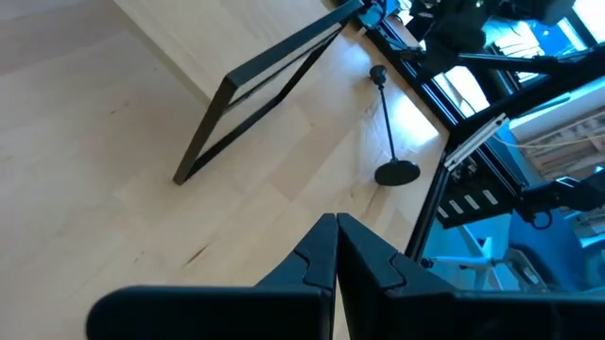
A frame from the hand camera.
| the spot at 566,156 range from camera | 2925 millimetres |
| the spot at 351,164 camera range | 478 millimetres |
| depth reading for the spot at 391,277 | 62 millimetres |
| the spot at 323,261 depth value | 69 millimetres |
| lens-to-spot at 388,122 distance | 544 millimetres |
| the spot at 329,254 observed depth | 73 millimetres |
